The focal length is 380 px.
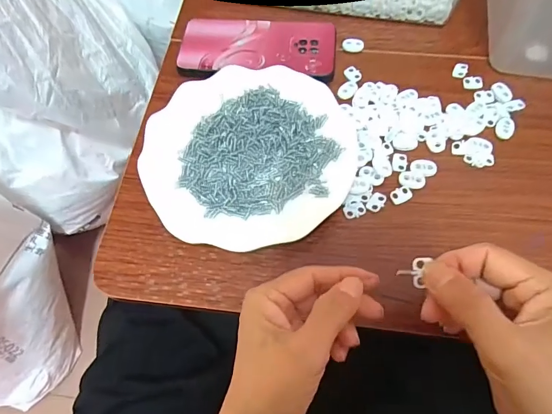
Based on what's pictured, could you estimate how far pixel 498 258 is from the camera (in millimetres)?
230

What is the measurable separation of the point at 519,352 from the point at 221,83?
0.319 meters

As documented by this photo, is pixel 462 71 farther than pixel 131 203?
Yes

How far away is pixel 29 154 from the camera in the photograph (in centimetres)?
63.2

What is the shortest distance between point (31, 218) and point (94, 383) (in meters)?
0.386

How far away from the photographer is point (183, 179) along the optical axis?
1.110 ft

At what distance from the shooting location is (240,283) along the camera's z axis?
0.311 m

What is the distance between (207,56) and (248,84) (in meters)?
0.067

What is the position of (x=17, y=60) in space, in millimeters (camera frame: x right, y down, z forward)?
(-345, -196, 513)

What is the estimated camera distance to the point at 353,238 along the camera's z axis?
0.327 metres

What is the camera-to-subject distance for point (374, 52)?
412 mm

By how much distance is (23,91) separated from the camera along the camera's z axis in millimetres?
532

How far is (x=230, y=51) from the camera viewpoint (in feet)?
1.337

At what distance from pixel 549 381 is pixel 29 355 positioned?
2.501 ft

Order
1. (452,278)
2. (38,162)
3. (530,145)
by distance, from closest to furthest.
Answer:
1. (452,278)
2. (530,145)
3. (38,162)

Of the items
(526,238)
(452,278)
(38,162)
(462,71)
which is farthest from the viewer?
(38,162)

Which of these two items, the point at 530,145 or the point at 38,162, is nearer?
the point at 530,145

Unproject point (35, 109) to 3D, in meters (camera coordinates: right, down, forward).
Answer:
(-0.347, -0.141, 0.553)

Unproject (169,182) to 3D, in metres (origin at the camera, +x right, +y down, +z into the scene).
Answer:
(-0.093, -0.022, 0.334)

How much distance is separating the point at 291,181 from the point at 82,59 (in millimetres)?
447

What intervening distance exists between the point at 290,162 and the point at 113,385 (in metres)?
0.283

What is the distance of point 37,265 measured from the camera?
2.190ft
